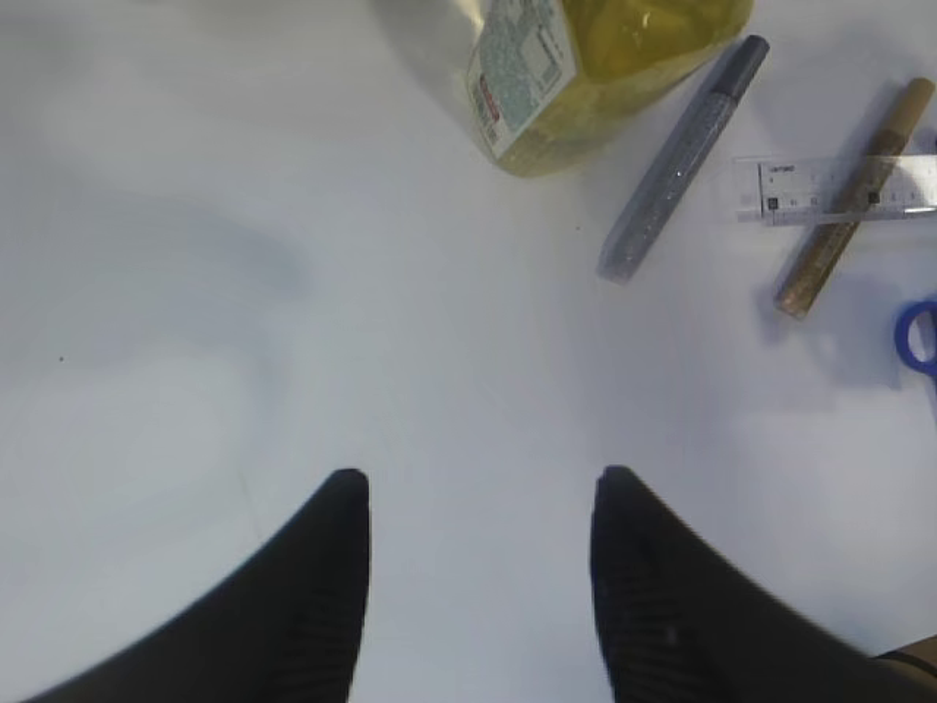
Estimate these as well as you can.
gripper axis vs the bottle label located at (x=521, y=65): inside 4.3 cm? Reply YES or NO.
NO
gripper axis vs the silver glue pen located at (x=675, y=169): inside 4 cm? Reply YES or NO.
NO
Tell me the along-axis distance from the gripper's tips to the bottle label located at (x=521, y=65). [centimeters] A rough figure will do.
~15 cm
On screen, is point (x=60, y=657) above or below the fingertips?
below
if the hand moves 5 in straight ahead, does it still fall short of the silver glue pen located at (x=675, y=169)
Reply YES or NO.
YES
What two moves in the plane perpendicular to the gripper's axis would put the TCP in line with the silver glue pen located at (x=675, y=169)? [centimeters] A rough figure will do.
right 9 cm and up 2 cm
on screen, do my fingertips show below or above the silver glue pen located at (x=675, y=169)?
below
